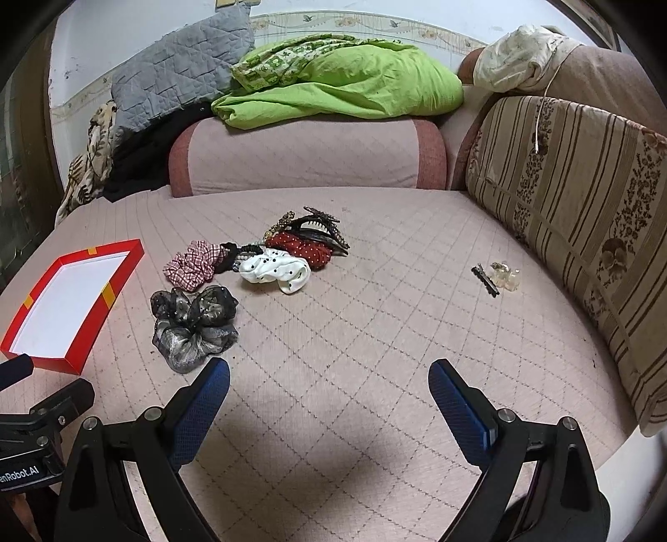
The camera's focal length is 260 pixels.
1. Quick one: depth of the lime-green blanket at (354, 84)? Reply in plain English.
Looks like 49.4 cm.
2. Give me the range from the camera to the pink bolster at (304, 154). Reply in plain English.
Its depth is about 57.7 cm.
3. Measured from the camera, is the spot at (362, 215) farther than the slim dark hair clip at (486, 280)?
Yep
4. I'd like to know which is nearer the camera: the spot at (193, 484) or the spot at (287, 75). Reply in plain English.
The spot at (193, 484) is in front.
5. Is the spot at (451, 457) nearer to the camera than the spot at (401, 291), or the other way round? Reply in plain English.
Should be the spot at (451, 457).
